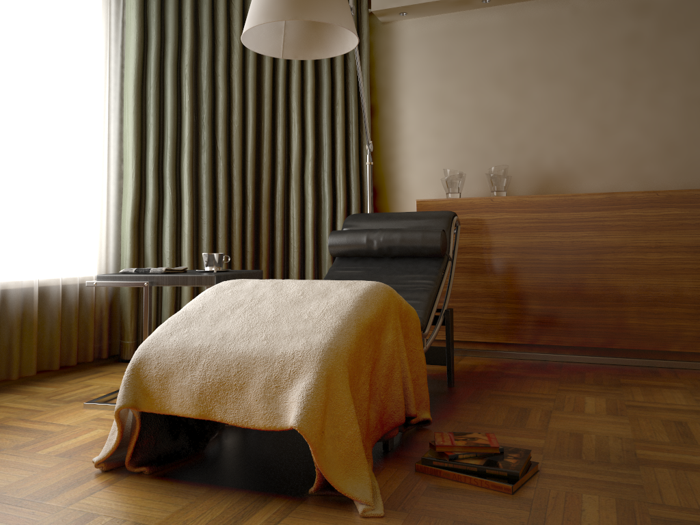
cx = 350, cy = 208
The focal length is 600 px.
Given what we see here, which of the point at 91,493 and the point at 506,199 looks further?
the point at 506,199

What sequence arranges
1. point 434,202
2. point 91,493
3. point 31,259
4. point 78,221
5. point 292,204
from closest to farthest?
point 91,493, point 31,259, point 78,221, point 434,202, point 292,204

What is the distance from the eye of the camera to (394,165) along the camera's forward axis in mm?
4092

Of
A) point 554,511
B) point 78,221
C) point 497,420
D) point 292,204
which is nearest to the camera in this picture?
point 554,511

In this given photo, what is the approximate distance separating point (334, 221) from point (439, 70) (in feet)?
4.03

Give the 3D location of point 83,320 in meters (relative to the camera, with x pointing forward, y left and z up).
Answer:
(3.13, 1.38, -0.58)

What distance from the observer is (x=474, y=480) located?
5.14 ft

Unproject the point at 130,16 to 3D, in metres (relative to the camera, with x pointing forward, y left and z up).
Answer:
(3.39, 1.23, 1.08)

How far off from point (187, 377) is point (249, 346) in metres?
0.18

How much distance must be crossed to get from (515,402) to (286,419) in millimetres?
1275

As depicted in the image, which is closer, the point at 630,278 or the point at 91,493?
the point at 91,493

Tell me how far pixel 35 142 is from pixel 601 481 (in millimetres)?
2707

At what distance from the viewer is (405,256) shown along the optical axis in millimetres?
2825

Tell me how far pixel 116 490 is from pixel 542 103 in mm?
3159

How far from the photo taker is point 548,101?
147 inches

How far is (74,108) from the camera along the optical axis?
10.2ft

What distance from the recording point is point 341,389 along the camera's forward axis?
149 cm

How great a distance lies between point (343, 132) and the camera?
12.7 feet

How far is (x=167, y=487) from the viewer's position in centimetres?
157

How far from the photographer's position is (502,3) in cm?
385

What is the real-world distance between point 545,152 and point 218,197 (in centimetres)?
201

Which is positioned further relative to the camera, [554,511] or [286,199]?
[286,199]

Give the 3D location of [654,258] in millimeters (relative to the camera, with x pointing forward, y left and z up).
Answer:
(3083, -1555, -258)
